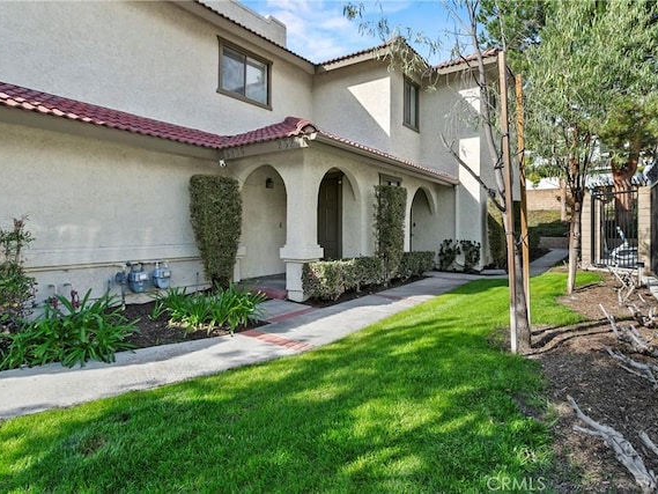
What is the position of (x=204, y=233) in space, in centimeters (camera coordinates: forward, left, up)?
(982, 316, 35)

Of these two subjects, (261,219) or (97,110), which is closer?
(97,110)

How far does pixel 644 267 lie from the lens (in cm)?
1053

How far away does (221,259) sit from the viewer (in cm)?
1000

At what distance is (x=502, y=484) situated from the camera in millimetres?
2645

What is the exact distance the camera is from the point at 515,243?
5316mm

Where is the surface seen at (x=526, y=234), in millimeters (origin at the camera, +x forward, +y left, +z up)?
(5222, -2737, 177)

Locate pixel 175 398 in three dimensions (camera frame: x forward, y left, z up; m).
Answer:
(4.29, 1.69, -1.67)

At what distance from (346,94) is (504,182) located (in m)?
11.0

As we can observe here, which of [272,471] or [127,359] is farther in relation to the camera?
[127,359]

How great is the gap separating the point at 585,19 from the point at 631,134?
465 centimetres

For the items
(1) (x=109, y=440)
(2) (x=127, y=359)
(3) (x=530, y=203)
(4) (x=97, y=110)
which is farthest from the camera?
(3) (x=530, y=203)

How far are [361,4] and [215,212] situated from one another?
6.04 metres

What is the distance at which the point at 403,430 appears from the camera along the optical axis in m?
3.39

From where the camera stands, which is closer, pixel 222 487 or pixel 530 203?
pixel 222 487

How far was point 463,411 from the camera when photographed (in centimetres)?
368

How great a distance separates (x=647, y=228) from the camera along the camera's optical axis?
35.5ft

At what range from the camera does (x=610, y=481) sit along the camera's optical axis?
2621 millimetres

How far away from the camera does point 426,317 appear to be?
7.64 metres

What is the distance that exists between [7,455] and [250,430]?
1.97 metres

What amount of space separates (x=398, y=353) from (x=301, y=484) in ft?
9.69

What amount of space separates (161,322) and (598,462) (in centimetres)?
716

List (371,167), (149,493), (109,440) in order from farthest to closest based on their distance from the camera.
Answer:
(371,167) → (109,440) → (149,493)
